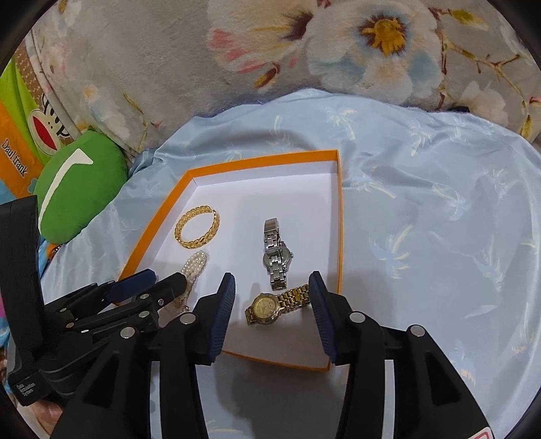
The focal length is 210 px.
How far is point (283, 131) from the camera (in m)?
0.245
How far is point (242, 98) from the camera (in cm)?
31.1
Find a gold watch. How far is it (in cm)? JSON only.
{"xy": [267, 307], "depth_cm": 14.2}
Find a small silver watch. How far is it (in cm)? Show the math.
Location: (277, 256)
Edges: (264, 253), (293, 254)
Span in the image = sqrt((293 - 264)^2 + (254 - 253)^2) = 29 px
Physical span: about 2.5 cm
Distance = focal length * physical span / span in the image = 210 * 2.5 / 29 = 18.1 cm
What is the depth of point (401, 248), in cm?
14.8
